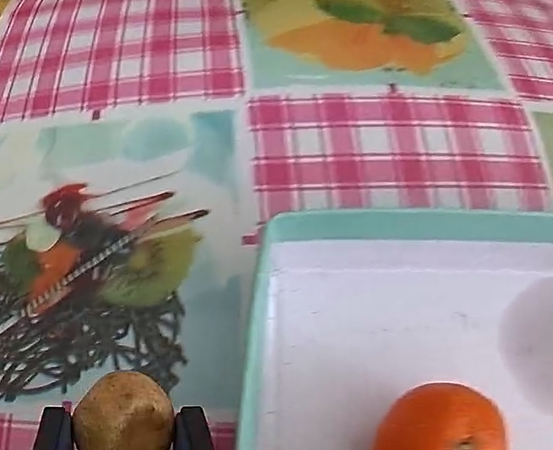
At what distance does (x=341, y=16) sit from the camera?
238 mm

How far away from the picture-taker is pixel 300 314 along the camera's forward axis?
16.2cm

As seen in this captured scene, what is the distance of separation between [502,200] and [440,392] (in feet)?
0.310

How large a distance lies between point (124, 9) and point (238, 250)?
0.149 m

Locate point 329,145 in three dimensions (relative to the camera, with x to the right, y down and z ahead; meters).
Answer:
(0.021, -0.030, 0.197)

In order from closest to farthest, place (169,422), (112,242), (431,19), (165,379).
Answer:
(169,422)
(165,379)
(112,242)
(431,19)

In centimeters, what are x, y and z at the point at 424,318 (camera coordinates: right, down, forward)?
(5.0, 2.9, 16.5)

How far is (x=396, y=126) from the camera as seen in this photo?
0.202 metres

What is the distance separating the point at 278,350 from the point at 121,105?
0.392 ft

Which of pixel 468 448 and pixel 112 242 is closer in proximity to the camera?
pixel 468 448

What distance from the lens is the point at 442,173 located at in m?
0.194

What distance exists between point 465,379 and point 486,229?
47mm

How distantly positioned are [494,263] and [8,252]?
0.177m

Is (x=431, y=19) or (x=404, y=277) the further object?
(x=431, y=19)

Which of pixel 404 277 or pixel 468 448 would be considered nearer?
pixel 468 448

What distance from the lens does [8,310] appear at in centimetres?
16.2

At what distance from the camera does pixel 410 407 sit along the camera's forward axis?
0.414 ft

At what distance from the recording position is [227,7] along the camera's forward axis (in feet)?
0.797

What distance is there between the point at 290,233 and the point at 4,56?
17.8 cm

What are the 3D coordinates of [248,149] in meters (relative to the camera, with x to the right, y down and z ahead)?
(-0.010, -0.029, 0.196)

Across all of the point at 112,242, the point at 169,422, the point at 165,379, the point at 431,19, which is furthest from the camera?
the point at 431,19

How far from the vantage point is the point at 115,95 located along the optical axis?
208 mm

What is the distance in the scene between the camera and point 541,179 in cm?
19.5
